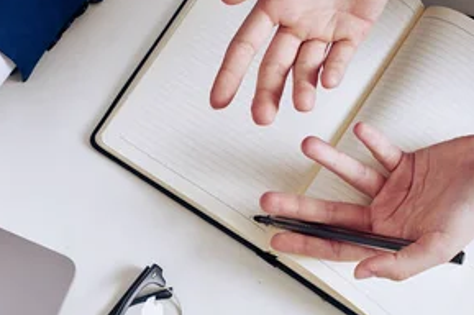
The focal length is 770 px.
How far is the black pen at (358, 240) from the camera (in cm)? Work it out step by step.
Edges: (253, 216), (464, 259)
Physical span across the line of sight ≈ 19.4 cm
Span in the image = √((464 - 253)² + (259 - 216)²) = 215 px
Depth = focal length × physical span / span in the image = 770 × 19.4 / 215 = 69.5 cm
